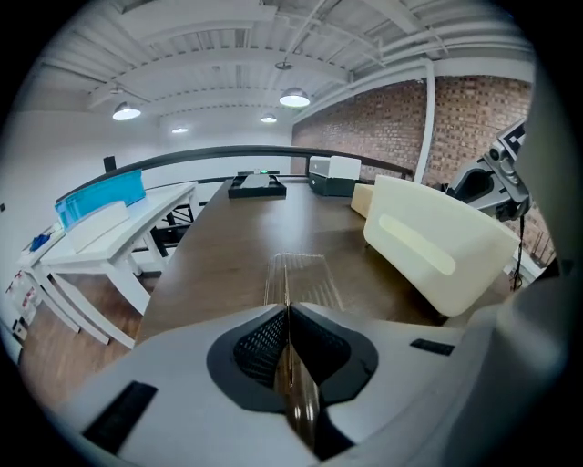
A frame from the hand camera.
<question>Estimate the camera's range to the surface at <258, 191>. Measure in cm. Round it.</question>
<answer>50</answer>
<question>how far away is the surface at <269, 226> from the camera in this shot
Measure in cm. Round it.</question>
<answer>31</answer>
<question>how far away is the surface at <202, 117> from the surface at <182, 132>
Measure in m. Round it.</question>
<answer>0.93</answer>
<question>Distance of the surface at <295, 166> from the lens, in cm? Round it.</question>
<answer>567</answer>
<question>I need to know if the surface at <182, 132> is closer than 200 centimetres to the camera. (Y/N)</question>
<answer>N</answer>
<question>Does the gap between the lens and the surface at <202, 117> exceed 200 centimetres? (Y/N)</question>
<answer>Y</answer>
